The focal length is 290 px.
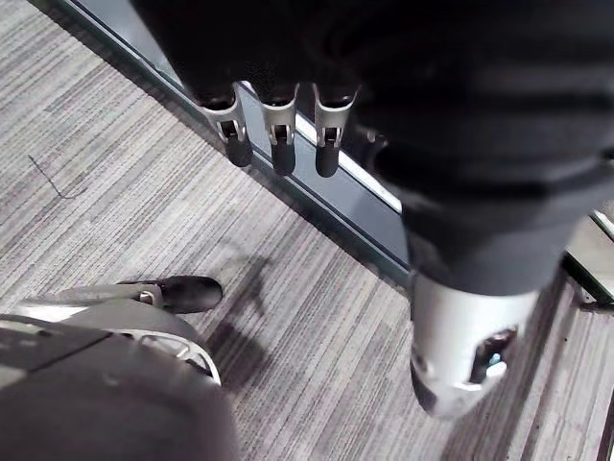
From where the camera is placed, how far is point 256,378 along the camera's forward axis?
0.543m

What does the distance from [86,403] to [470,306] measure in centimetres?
11.4

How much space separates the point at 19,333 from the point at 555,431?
3.311ft

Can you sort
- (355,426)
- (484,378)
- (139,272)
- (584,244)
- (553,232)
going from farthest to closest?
1. (584,244)
2. (355,426)
3. (139,272)
4. (484,378)
5. (553,232)

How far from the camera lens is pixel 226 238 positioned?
57.6 centimetres

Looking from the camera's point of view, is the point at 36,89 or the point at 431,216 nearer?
the point at 431,216

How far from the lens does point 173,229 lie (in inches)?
21.75

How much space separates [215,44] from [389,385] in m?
0.665

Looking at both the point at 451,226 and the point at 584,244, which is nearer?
the point at 451,226

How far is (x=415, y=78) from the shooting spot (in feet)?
0.180

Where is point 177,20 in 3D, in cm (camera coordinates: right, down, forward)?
(-3.1, -4.9, 6.5)

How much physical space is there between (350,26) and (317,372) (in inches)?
23.64

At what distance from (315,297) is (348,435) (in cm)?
27.1

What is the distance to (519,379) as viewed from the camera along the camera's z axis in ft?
2.289

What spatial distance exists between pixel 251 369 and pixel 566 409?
2.583 ft

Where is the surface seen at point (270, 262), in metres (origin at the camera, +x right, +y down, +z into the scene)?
(-0.093, 0.048, 0.590)

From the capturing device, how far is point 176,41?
71 mm

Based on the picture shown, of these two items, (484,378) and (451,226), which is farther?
(484,378)

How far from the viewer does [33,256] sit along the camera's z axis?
48.6 centimetres

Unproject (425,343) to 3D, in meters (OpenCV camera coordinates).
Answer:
(0.038, 0.036, 0.101)

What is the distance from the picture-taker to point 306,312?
0.591 m

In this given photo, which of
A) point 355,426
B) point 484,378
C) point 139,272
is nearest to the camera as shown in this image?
point 484,378

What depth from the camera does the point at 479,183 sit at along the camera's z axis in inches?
2.39
